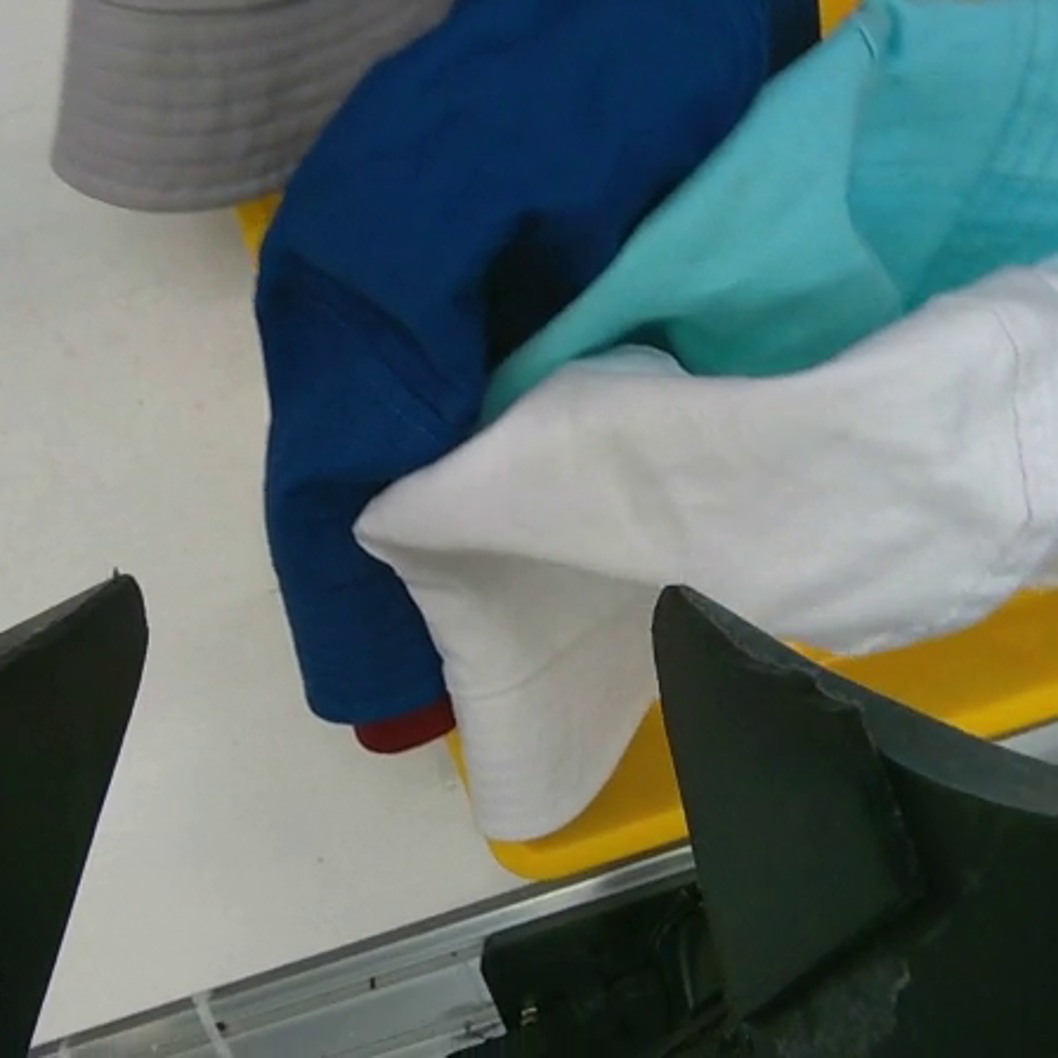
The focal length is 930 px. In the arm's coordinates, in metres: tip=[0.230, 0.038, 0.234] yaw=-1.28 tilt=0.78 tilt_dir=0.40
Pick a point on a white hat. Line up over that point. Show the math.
White hat: pixel (863, 501)
Where the gripper would land: (442, 538)
Error right in the picture: about 0.088 m
Error up in the picture: about 0.014 m
Picture right, in the arm's axes = (cos(yaw), sin(yaw)) = (cos(-1.28), sin(-1.28)) = (0.287, -0.958)
Picture up, in the arm's axes = (-sin(yaw), cos(yaw)) = (0.958, 0.287)
Move = error right * picture right + error up * picture up = 0.088 * (0.287, -0.958) + 0.014 * (0.958, 0.287) = (0.039, -0.080) m
New position = tip + move = (0.230, 0.038) + (0.039, -0.080) = (0.269, -0.042) m
Length of the move = sqrt(0.039^2 + (-0.080)^2) = 0.089 m
Already lined up (within 0.02 m)? 0.089 >= 0.02, so no
